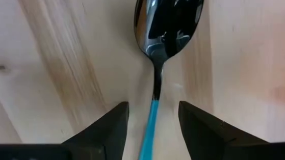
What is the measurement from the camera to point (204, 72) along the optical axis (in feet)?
0.350

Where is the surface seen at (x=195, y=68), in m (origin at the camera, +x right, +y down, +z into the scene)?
(0.033, -0.008, 0.105)

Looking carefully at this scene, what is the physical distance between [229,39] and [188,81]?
1.40 inches

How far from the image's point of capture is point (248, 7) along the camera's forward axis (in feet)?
0.320

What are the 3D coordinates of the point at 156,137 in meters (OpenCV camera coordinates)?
(0.010, 0.041, 0.118)

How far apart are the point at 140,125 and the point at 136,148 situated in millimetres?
18

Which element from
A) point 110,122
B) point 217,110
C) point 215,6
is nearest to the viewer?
point 110,122

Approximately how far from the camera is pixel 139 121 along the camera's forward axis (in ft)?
0.367

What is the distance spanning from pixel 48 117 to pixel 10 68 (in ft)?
0.114

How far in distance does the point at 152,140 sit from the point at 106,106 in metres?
0.041

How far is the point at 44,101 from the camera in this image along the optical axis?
0.324 ft

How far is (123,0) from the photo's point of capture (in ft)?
0.287

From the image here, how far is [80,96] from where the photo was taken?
0.331 feet

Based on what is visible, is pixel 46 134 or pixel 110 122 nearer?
pixel 110 122

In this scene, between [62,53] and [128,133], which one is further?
[128,133]

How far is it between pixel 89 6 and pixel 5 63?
0.056 m

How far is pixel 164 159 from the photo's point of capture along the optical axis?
12.5 cm

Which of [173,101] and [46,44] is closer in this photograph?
[46,44]

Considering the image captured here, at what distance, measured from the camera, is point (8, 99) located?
9.5 centimetres

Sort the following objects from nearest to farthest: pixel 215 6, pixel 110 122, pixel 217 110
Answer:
pixel 110 122 → pixel 215 6 → pixel 217 110

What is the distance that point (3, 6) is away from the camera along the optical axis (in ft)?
0.265

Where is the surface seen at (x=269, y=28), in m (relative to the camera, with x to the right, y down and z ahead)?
(0.079, -0.032, 0.103)

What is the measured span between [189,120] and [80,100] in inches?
2.58
